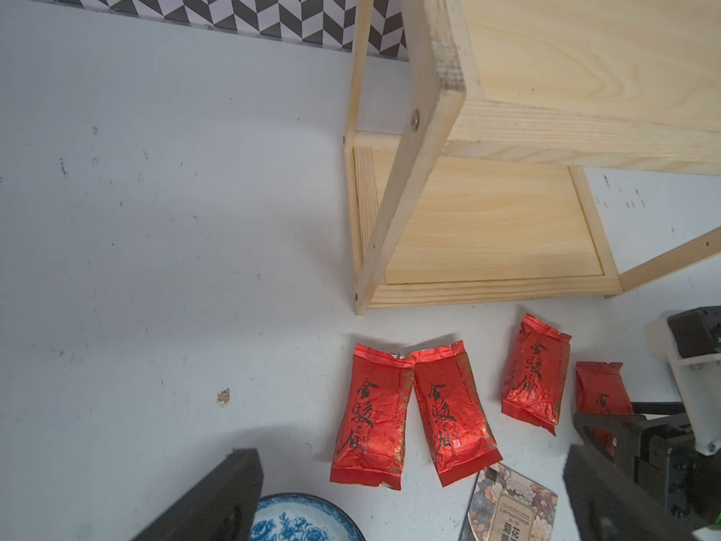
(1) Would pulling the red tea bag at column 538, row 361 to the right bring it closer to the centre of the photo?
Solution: no
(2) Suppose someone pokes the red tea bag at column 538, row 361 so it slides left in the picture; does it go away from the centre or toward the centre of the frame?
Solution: toward the centre
